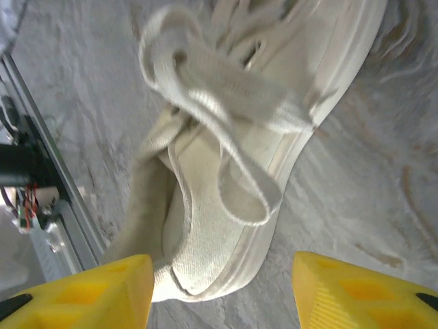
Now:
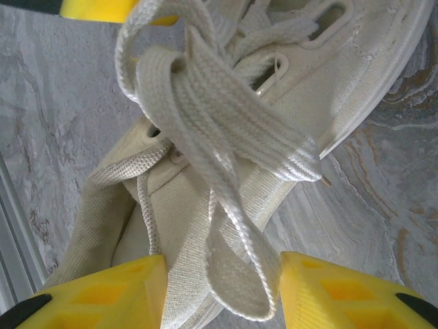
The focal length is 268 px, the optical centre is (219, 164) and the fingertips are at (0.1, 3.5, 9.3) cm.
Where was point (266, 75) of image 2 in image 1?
[251, 53]
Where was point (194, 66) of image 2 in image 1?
[191, 56]
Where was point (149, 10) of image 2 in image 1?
[156, 25]
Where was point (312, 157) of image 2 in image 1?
[298, 108]
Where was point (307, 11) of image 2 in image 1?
[275, 2]
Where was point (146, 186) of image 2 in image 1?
[174, 151]
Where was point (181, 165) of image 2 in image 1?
[197, 130]
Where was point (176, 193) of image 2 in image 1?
[197, 152]
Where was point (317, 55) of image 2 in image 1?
[287, 30]
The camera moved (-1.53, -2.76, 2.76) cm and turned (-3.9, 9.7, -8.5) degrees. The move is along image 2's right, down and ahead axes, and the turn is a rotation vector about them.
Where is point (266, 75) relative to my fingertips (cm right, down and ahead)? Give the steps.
Same point in image 1: (251, 53)
Lens distortion: small
Without the rotation = (251, 53) rotated by (3.9, -9.7, 8.5) degrees = (224, 35)
Shift in x = 224 - 266 = -42 px
Pixels from centre = 224 - 219 = 5 px
Depth = (focal length * move right - pixels from centre * move ahead) / shift = (268 * (-1.53) - 5 * 2.76) / (-42) = (-410.04 - 13.8) / (-42) = -423.84 / (-42) = 10.1 cm
Right of the camera = (x - centre x) * depth / focal length = (266 - 219) * 10.1 / 268 = 1.8 cm
Down from the camera = (y - centre y) * depth / focal length = (75 - 164) * 10.1 / 268 = -3.4 cm
Offset = (right, down, depth) - fingertips = (1.8, -3.4, 10.1) - (0.1, 3.5, 9.3) = (1.7, -6.9, 0.8) cm
Would the fingertips close on that exact spot? no
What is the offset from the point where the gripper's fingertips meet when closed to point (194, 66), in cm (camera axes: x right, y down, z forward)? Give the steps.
Same point in image 1: (191, 56)
Lens distortion: small
Without the rotation = (191, 56) rotated by (3.9, -9.7, 8.5) degrees = (161, 24)
Shift in y = 24 - 66 = -42 px
Pixels from centre = 24 - 164 = -140 px
Depth = (focal length * move down - pixels from centre * move ahead) / shift = (268 * (-2.76) - (-140) * 2.76) / (-42) = (-739.68 - (-386.4)) / (-42) = -353.28 / (-42) = 8.4 cm
Right of the camera = (x - centre x) * depth / focal length = (194 - 219) * 8.4 / 268 = -0.8 cm
Down from the camera = (y - centre y) * depth / focal length = (66 - 164) * 8.4 / 268 = -3.1 cm
Offset = (right, down, depth) - fingertips = (-0.8, -3.1, 8.4) - (0.1, 3.5, 9.3) = (-0.9, -6.6, -0.9) cm
Would the fingertips close on that exact spot? no
